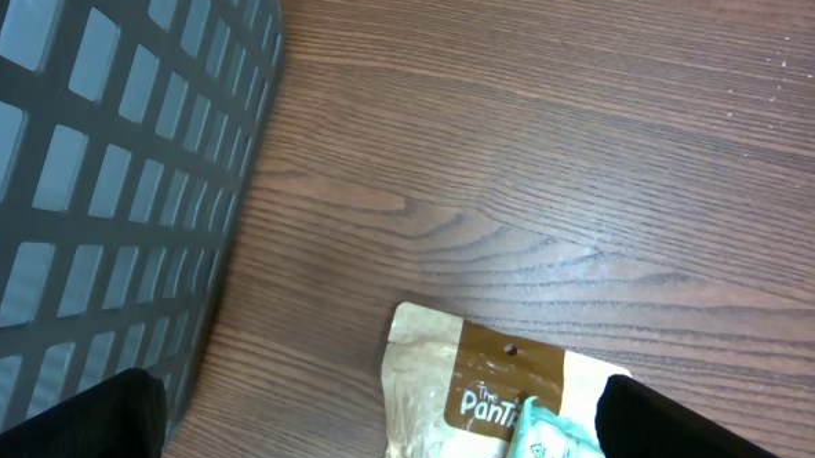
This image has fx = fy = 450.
Which border of the frame, left or right, lies nearest the grey basket at (105,86)?

Left

Were the grey basket at (105,86) exchanged with an item placed at the very middle of the picture, in which direction, right or left, would the item be carried?

Left

